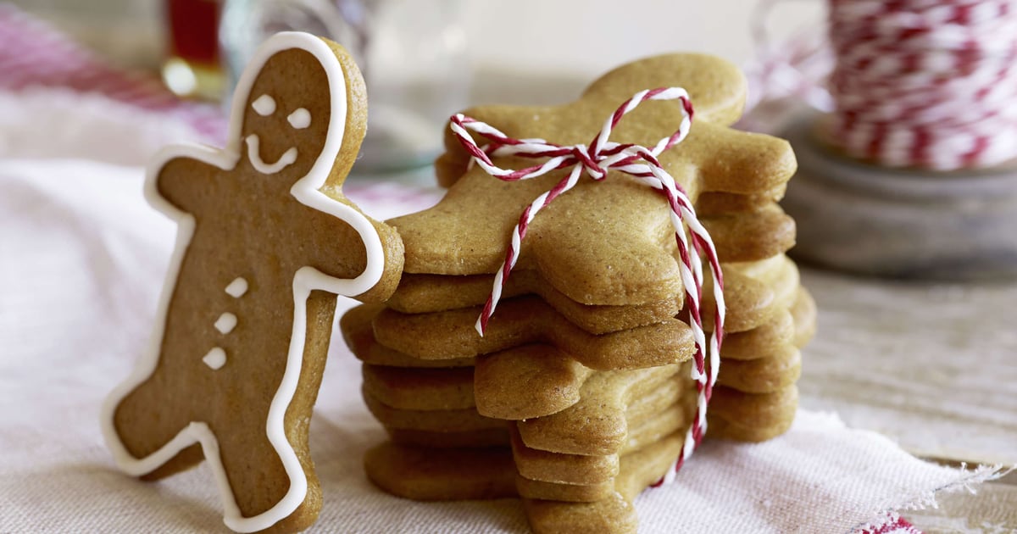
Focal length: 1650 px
The red and white twine located at 599,169 has a depth from the camera of 33.2 cm.
The golden brown cookie located at 583,210 and the red and white twine located at 599,169 are 1.1 cm apart.
From where the picture was taken, the golden brown cookie located at 583,210 is about 32.5 cm away.
